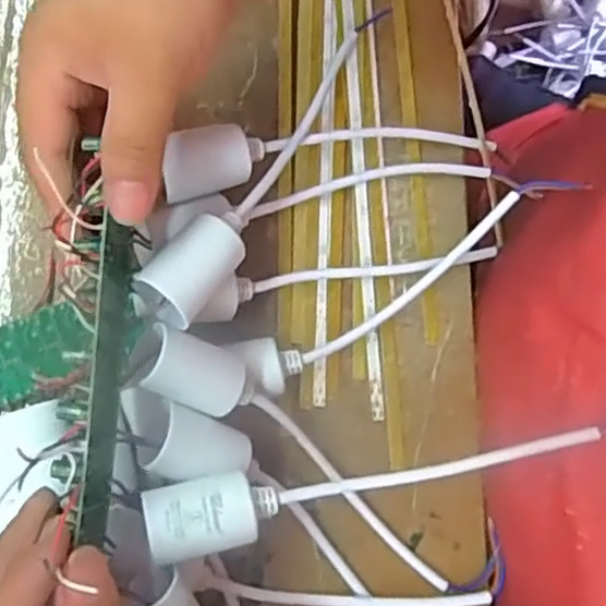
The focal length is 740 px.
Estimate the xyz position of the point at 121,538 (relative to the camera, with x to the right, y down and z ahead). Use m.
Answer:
(-0.077, 0.097, 0.312)

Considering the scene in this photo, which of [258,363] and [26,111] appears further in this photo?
[258,363]

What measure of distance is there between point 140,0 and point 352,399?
0.690 ft

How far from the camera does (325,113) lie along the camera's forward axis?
38.0cm

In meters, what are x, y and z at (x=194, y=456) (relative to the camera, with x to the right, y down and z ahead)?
(-0.046, 0.063, 0.311)

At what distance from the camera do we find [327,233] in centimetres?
38.2

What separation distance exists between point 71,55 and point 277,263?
0.527 feet

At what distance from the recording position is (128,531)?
1.030 ft

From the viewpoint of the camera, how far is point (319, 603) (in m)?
0.35

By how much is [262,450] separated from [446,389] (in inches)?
3.74

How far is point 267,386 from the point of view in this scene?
0.34 meters

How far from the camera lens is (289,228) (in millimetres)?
392

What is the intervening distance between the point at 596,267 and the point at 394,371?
0.10 meters

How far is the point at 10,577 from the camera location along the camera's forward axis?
0.24m

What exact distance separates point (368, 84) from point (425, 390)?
16.0 cm

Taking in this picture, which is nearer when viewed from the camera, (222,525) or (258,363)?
(222,525)

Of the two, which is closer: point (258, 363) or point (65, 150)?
point (65, 150)

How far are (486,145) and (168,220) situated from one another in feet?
0.58

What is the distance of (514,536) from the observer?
35.5cm

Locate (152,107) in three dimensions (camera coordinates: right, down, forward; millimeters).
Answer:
(-56, -71, 262)

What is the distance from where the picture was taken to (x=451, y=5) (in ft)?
1.29
